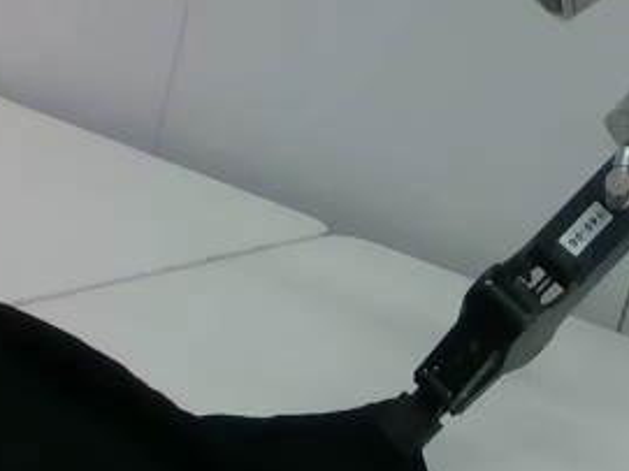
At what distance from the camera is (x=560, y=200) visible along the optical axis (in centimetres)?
87.7

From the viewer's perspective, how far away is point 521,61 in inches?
34.35

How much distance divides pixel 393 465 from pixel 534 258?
104 mm

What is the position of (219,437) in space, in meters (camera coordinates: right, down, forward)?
(-0.036, 0.076, 0.535)

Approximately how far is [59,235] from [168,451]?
0.886ft

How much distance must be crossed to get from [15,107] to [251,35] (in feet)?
0.614

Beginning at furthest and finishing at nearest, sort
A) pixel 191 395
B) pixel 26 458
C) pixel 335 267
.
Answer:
pixel 335 267, pixel 191 395, pixel 26 458

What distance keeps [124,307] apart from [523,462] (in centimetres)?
20.6

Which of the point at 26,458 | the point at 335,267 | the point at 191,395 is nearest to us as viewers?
the point at 26,458

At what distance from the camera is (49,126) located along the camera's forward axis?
0.993 metres

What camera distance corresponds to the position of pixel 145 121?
39.21 inches

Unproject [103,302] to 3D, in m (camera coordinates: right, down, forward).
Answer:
(-0.101, 0.033, 0.686)

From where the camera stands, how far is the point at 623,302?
0.863 meters

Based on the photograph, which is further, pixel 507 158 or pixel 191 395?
pixel 507 158

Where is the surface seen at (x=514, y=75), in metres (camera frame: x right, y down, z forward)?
(0.124, -0.100, 0.876)

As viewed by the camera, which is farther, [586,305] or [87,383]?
[586,305]

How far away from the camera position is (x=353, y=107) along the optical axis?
92.7 cm

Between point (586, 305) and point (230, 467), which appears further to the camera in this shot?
point (586, 305)

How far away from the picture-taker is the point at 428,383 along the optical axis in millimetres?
535

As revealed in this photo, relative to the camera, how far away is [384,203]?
929mm

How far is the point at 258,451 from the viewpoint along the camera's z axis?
1.748ft

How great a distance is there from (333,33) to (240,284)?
0.750 ft

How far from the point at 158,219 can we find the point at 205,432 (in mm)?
323
